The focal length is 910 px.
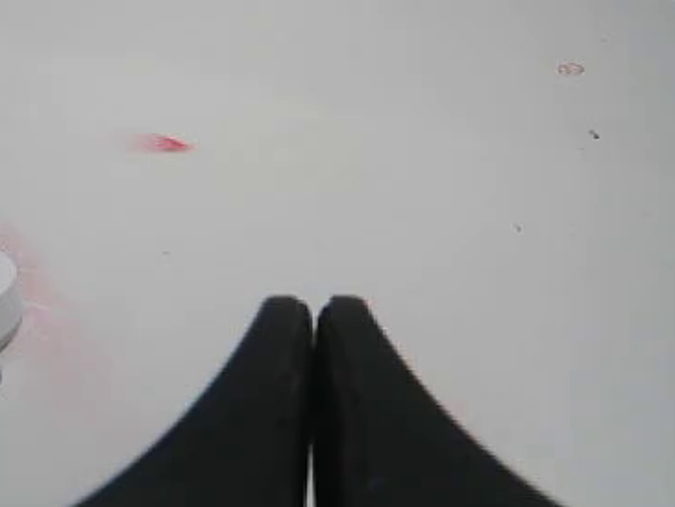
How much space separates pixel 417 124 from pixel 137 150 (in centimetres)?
14.9

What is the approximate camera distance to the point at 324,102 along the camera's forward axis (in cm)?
49.5

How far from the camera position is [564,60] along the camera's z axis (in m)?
0.560

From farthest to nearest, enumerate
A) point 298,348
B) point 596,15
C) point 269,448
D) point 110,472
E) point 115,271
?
point 596,15, point 115,271, point 110,472, point 298,348, point 269,448

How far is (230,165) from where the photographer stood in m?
0.442

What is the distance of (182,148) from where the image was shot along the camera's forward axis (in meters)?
0.448

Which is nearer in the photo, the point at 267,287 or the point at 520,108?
the point at 267,287

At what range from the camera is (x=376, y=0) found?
596mm

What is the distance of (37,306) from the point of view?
1.176ft

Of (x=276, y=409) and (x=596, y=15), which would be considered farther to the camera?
(x=596, y=15)

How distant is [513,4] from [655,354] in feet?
1.030

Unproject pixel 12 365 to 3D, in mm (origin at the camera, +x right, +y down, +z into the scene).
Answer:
(-118, 40, 335)

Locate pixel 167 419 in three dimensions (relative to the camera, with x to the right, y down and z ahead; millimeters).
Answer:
(-60, 58, 327)

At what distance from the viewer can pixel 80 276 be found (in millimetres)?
374

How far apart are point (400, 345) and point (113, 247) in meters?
0.128

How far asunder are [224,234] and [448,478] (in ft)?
1.094

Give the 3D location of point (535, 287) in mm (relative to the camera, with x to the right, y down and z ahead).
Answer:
(85, 14, 401)

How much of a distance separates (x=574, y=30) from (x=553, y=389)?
31.3cm

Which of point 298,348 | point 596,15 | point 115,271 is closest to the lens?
point 298,348

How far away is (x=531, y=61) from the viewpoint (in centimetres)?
55.3

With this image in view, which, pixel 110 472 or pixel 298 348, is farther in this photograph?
pixel 110 472

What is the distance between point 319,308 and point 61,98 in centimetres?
19.7

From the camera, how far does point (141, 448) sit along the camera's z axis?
0.317 metres
